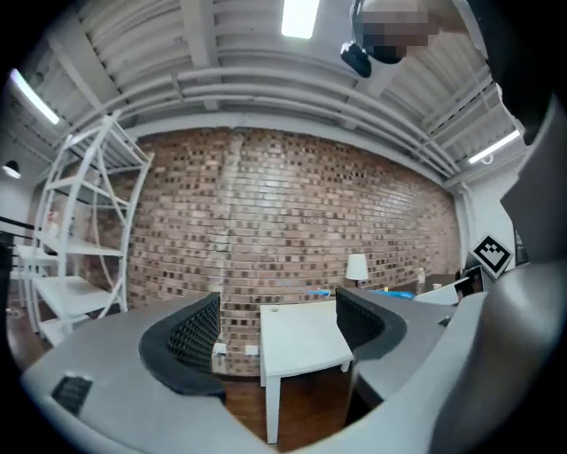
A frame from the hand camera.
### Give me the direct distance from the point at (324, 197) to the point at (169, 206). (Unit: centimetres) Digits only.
134.0

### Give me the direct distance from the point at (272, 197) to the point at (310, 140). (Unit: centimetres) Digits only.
82.9

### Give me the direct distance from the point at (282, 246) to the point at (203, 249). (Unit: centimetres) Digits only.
59.1

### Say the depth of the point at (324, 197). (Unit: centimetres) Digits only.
116.9

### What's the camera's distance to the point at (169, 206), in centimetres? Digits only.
90.1

